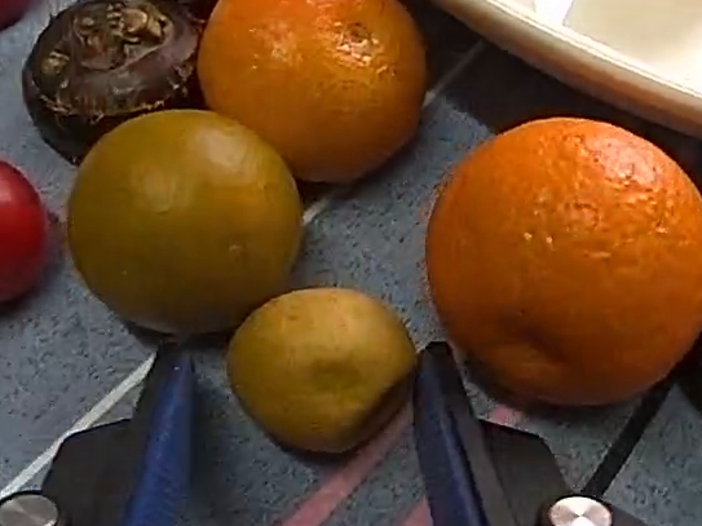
With x growing to the right, is centre_x minus the large orange at (570, 251)'s x greater than zero?
Answer:
no
Starting from the centre of the picture, which direction leads away from the large orange at (570, 251), left or right?
Answer:
left
A scanner reads this picture one horizontal line at a time, beginning with the top line. Which of the large orange at (570, 251) or the lemon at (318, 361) does it reach first?
Answer:
the large orange
Reading the image from its top edge downward, does the lemon come after the large orange at (570, 251)?
Answer:
yes
